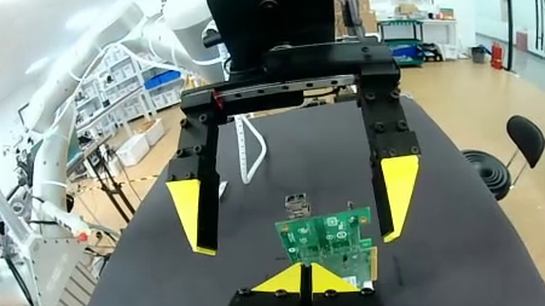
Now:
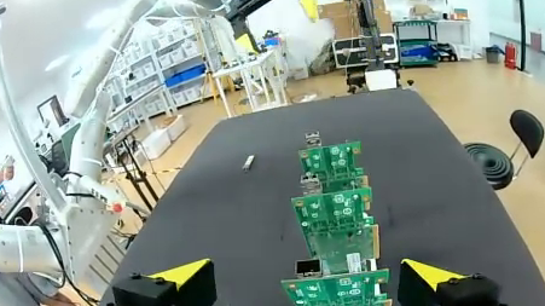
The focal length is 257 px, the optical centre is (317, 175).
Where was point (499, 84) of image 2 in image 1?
[486, 84]
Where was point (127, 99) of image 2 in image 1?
[105, 103]
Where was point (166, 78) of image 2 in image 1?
[145, 80]
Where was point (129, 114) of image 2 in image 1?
[109, 117]
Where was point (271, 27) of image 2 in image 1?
hidden
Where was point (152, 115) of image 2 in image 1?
[131, 119]
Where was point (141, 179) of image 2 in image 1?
[116, 191]
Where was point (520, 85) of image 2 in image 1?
[507, 85]
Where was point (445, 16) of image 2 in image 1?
[430, 15]
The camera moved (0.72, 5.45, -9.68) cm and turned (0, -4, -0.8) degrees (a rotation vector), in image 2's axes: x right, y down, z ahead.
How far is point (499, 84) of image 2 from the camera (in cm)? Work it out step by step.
Same point in image 1: (486, 84)
Lens distortion: too large to triangulate
Estimated depth ≈ 254.1 cm
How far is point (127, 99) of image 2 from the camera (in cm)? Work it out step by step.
Same point in image 1: (105, 103)
Lens distortion: too large to triangulate
Estimated depth ≈ 263.9 cm
